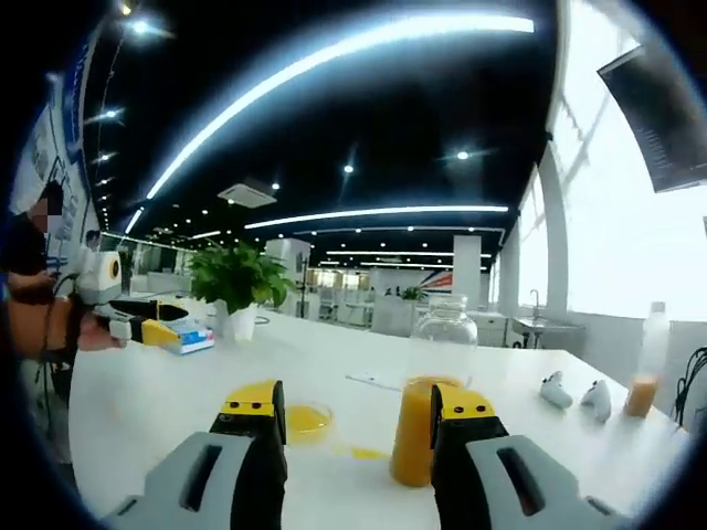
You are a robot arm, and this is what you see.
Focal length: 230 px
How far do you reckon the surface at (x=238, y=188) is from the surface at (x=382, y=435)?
Approx. 4.11 metres.
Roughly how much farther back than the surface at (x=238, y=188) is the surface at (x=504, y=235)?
Approx. 1.50 metres.
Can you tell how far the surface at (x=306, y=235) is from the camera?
Approx. 5.77 metres.
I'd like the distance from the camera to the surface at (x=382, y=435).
Approx. 0.27 metres.
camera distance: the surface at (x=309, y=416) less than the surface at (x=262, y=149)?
Yep.
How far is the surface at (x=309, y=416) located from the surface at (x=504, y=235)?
Approx. 5.80 metres.
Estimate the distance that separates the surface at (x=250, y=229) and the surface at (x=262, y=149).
Approx. 3.12 metres.
